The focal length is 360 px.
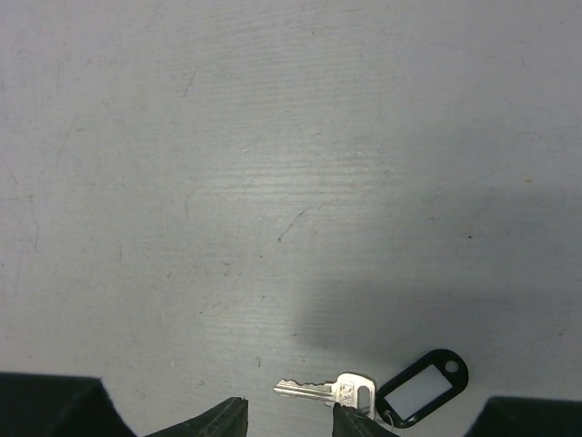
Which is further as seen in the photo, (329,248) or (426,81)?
(329,248)

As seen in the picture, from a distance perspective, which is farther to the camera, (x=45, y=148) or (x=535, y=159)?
(x=45, y=148)

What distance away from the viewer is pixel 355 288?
174mm

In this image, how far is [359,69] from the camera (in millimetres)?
164

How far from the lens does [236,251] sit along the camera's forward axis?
191 millimetres

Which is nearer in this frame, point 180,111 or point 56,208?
point 180,111

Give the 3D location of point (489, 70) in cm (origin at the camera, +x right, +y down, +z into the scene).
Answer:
(8.4, -6.1, 14.9)

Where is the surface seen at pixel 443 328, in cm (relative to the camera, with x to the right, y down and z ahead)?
(7.1, 5.1, 16.4)

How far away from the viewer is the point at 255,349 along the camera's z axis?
0.193 meters

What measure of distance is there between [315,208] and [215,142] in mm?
64

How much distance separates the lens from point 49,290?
23.4cm

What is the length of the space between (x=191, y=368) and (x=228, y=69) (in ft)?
0.548

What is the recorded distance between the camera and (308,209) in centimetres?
17.7

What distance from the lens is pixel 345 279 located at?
175 mm

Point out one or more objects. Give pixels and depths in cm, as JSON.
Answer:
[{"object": "black tag", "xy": [423, 386], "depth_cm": 16.9}, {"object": "silver key", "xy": [326, 391], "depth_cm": 18.4}]

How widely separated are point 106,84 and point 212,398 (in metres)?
0.191

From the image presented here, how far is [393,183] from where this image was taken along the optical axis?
164mm

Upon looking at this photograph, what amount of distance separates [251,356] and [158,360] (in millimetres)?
62
